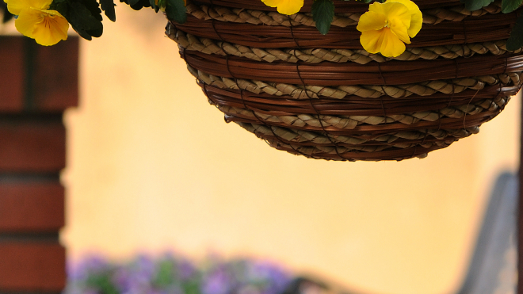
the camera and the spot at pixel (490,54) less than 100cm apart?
No
